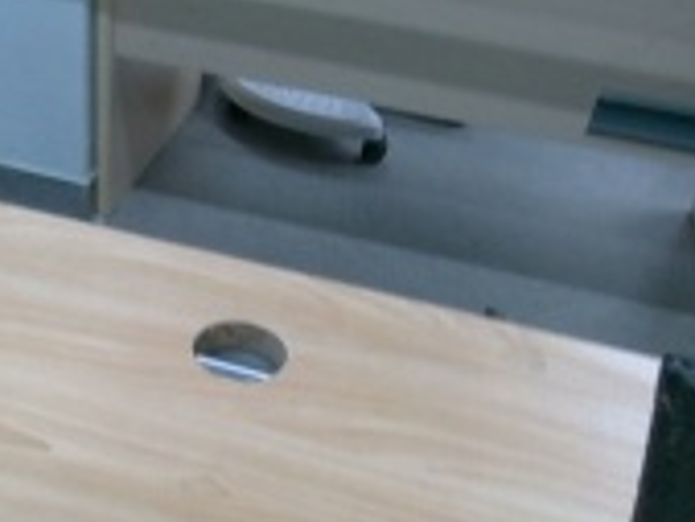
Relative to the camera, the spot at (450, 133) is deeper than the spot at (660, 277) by 0.42 m.
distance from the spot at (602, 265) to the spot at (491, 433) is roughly 1.48 m
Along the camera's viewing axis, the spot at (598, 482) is 0.43 m out.
